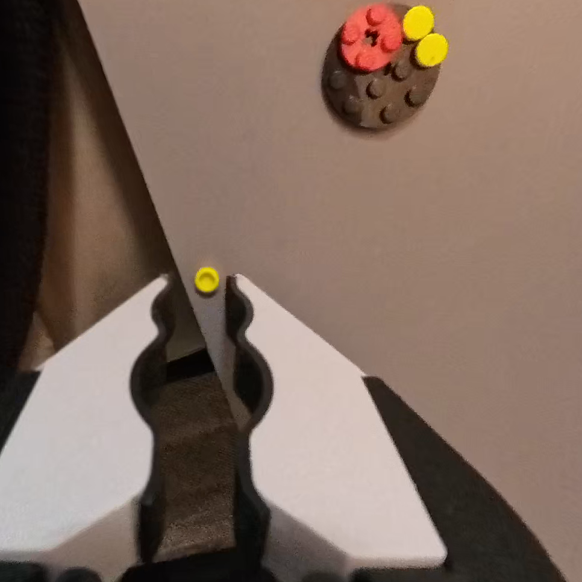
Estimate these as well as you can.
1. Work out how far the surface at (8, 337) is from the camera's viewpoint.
Around 16.9 cm
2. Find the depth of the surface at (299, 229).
Around 15.8 cm
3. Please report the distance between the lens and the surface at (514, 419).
Around 18.3 cm
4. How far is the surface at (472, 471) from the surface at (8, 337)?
Around 16.3 cm
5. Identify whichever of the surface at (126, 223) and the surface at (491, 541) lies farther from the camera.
The surface at (126, 223)
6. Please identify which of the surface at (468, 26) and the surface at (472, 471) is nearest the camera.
The surface at (472, 471)
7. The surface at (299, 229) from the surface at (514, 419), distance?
Around 10.1 cm
